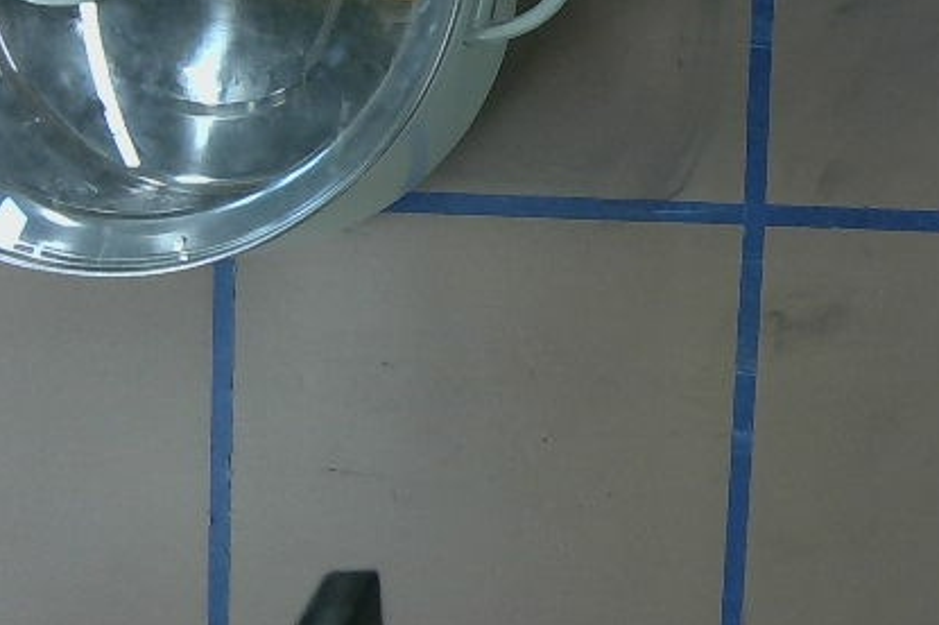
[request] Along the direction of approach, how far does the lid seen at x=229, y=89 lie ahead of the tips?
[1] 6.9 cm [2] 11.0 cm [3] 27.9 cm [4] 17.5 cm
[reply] [3] 27.9 cm
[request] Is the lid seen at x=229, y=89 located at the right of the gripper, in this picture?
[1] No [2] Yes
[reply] [1] No
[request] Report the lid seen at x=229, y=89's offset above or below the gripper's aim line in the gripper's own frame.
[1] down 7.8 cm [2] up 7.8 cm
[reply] [2] up 7.8 cm
